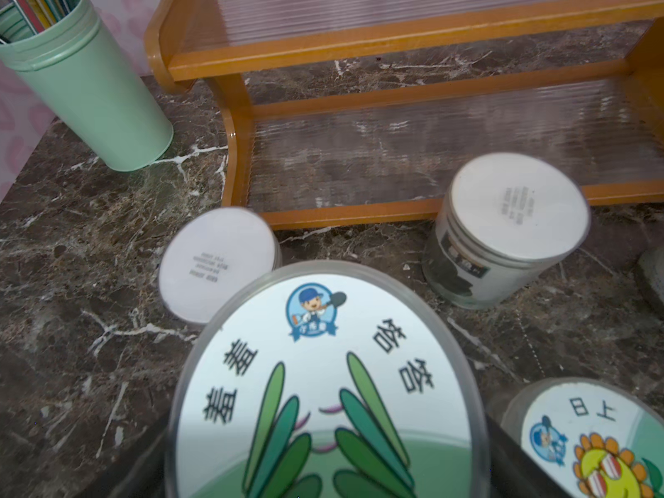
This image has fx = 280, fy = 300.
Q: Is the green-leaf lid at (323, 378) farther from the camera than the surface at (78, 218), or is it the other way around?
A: The farther one is the surface at (78, 218).
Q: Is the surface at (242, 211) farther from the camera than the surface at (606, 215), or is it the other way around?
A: The farther one is the surface at (606, 215).
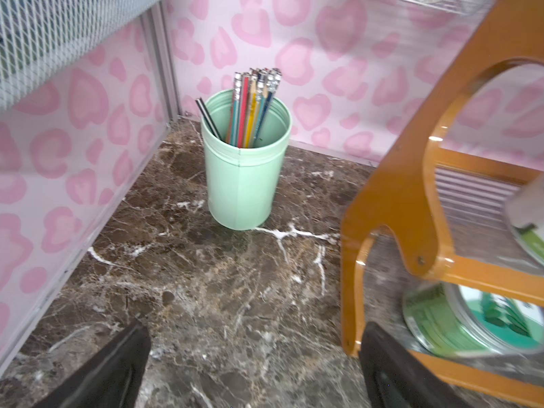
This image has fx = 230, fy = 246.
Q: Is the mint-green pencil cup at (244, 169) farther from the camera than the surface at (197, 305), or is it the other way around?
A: The farther one is the surface at (197, 305).
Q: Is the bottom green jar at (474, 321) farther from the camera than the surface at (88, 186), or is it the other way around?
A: The farther one is the surface at (88, 186).
